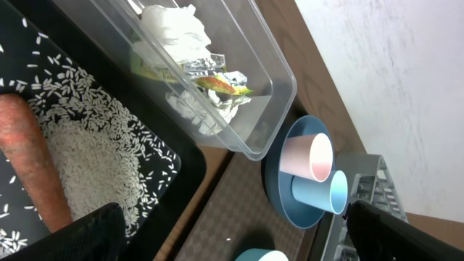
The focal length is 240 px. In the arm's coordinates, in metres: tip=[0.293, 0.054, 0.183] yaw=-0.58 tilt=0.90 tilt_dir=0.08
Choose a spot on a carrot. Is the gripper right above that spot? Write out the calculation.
Carrot: at (23, 143)
Spot straight below the gripper: (96, 170)
Offset right in the image ≈ -0.056 m
Offset up in the image ≈ 0.027 m
Image right, in the arm's axes = (cos(yaw), sin(yaw)) = (cos(-0.58), sin(-0.58)) = (0.836, -0.548)
Image up, in the arm's axes = (-sin(yaw), cos(yaw)) = (0.548, 0.836)
Move = offset right × image right + offset up × image up = -0.056 × (0.836, -0.548) + 0.027 × (0.548, 0.836) = (-0.032, 0.053) m
New position = tip + move = (0.293, 0.054) + (-0.032, 0.053) = (0.261, 0.107) m
Distance to move = √((-0.032)² + 0.053²) = 0.062 m
Lined up (within 0.02 m)? 0.062 ≥ 0.02, so no
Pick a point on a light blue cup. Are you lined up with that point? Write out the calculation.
Light blue cup: at (324, 195)
Spot straight below the gripper: (96, 170)
Offset right in the image ≈ 0.325 m
Offset up in the image ≈ -0.058 m
Image right, in the arm's axes = (cos(yaw), sin(yaw)) = (cos(-0.58), sin(-0.58)) = (0.836, -0.548)
Image up, in the arm's axes = (-sin(yaw), cos(yaw)) = (0.548, 0.836)
Move = offset right × image right + offset up × image up = 0.325 × (0.836, -0.548) + (-0.058) × (0.548, 0.836) = (0.240, -0.227) m
New position = tip + move = (0.293, 0.054) + (0.240, -0.227) = (0.533, -0.173) m
Distance to move = √(0.240² + (-0.227)²) = 0.330 m
Lined up (within 0.02 m)? 0.330 ≥ 0.02, so no
